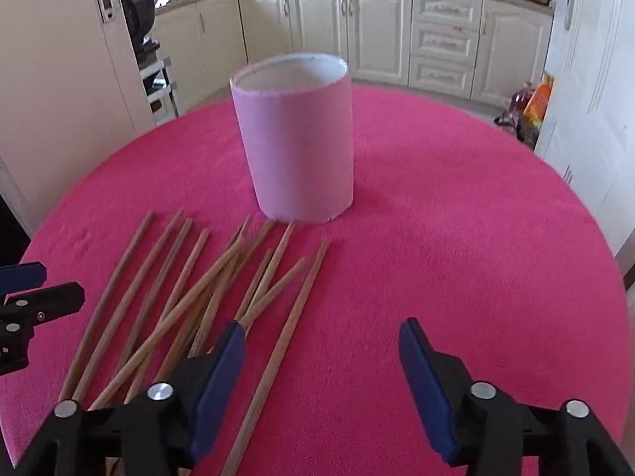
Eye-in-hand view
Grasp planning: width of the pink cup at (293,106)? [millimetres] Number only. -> 72
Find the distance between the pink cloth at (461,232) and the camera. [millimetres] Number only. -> 246
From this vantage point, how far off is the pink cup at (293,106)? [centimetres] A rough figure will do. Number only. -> 18
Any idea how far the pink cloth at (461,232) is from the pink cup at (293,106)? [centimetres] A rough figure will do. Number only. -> 16
